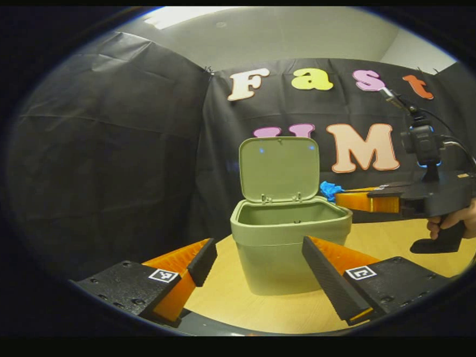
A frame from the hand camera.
**Do you know how wide the lid is? Use cm.**
19.8

**What distance is the green desktop bin from the camera at? Use cm.**
43.7

